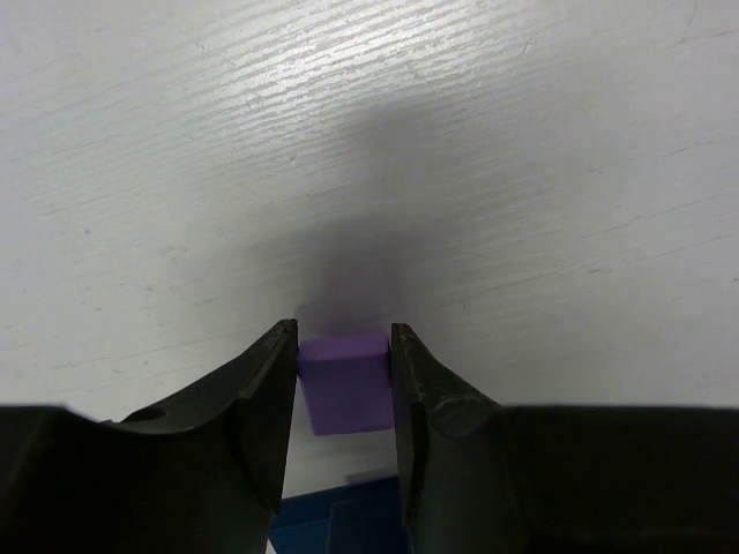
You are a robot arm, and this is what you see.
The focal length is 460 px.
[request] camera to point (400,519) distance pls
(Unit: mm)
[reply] 154
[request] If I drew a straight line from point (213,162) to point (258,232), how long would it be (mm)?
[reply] 26
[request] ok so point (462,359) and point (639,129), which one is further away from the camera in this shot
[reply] point (462,359)
